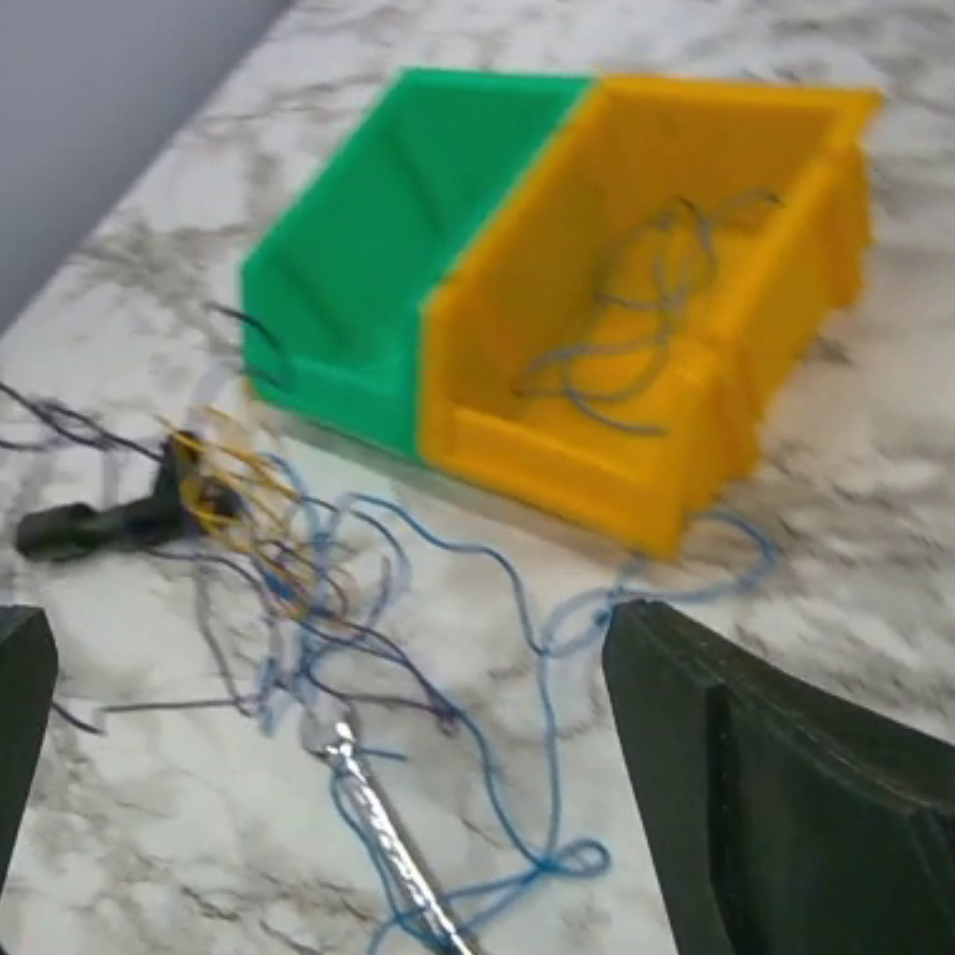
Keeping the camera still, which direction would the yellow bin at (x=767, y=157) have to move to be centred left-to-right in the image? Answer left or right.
Left
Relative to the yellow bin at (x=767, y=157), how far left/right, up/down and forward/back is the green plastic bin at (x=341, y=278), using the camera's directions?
17.3 centimeters to the left, then 2.4 centimeters down, then 11.4 centimeters forward
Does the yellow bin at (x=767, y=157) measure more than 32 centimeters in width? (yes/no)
No
